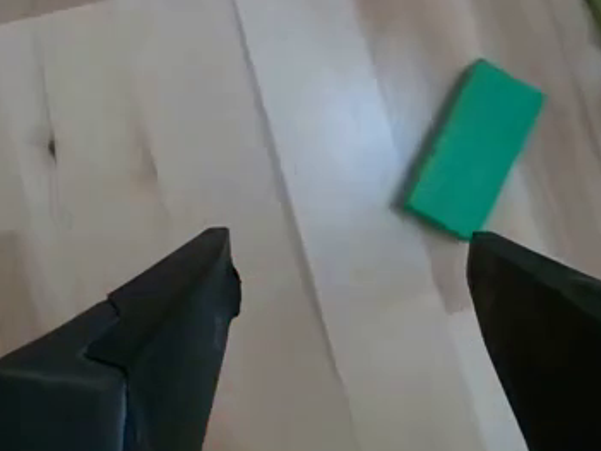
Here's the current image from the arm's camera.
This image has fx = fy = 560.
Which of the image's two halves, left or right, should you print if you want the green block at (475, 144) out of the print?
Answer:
left
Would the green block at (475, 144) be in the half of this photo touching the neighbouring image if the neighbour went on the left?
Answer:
no
